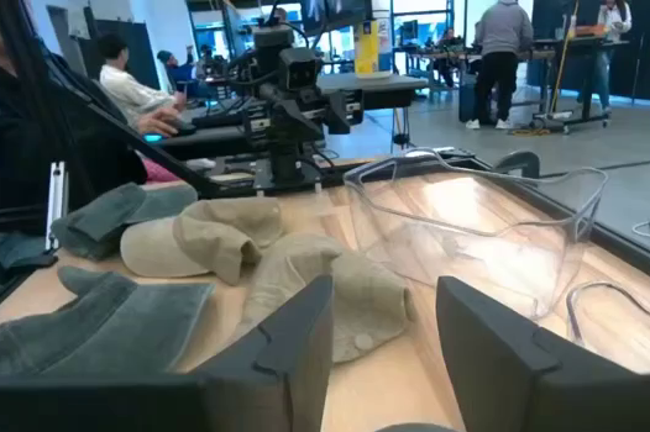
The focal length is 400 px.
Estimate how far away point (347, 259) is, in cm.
38.3
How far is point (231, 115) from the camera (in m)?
1.09
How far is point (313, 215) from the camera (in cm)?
63.8
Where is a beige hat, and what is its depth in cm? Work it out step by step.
Pixel: (204, 241)
Opposite edges: (201, 201), (201, 273)
Span in the image = 273 - 201 = 72 px
Actual span: about 9.0 cm
Distance from the camera = focal length * actual span / span in the image = 400 * 9.0 / 72 = 50.0 cm
